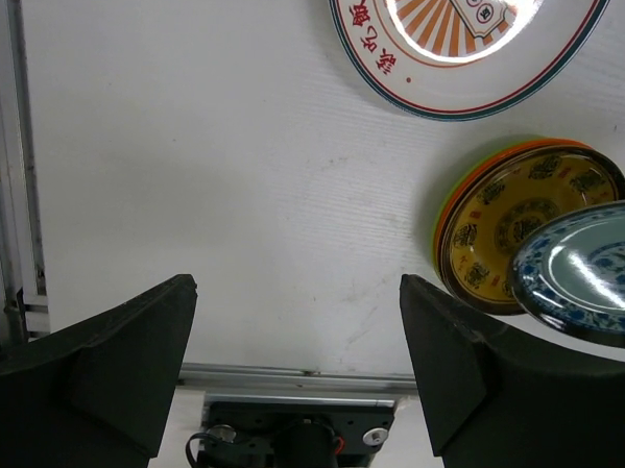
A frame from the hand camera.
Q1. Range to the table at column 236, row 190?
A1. 0.299 m

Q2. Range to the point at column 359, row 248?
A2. 0.339 m

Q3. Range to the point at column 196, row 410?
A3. 0.397 m

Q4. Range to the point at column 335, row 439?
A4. 0.451 m

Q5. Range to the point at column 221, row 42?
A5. 0.252 m

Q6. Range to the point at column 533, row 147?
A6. 0.287 m

